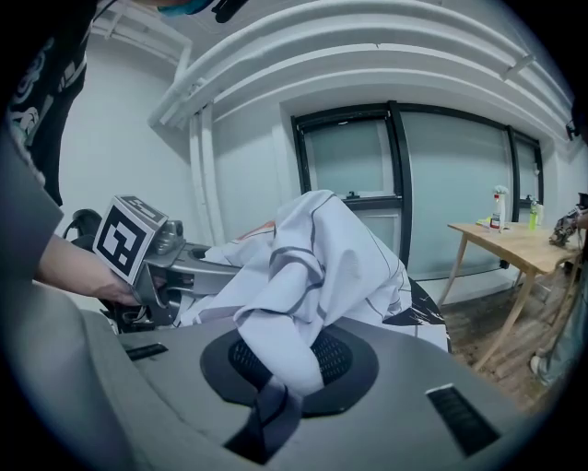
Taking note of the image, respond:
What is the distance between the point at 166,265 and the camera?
0.118 metres

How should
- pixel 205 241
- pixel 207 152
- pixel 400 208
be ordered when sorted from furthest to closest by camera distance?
1. pixel 205 241
2. pixel 400 208
3. pixel 207 152

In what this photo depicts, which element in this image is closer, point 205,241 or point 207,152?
point 207,152

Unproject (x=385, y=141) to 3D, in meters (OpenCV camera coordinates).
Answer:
(0.788, -0.807, 0.932)

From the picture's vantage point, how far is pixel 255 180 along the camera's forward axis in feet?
3.479

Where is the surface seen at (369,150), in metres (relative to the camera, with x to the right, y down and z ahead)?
(0.648, -0.731, 1.006)

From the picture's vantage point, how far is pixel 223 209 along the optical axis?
1.247 metres

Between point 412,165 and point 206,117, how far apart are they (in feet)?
5.855

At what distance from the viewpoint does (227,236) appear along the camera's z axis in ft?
4.325

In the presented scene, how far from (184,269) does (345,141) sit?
1380mm

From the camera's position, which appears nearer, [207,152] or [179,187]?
[207,152]

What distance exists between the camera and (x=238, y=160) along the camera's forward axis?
1063 mm

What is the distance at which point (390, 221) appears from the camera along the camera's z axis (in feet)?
3.590

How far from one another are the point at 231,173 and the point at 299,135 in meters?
0.694

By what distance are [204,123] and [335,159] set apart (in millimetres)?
1177

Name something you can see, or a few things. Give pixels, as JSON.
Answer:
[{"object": "tablecloth", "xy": [280, 367]}, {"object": "light wooden table", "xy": [516, 244]}]

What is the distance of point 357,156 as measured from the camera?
1054 mm

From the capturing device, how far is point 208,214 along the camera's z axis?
1.071m
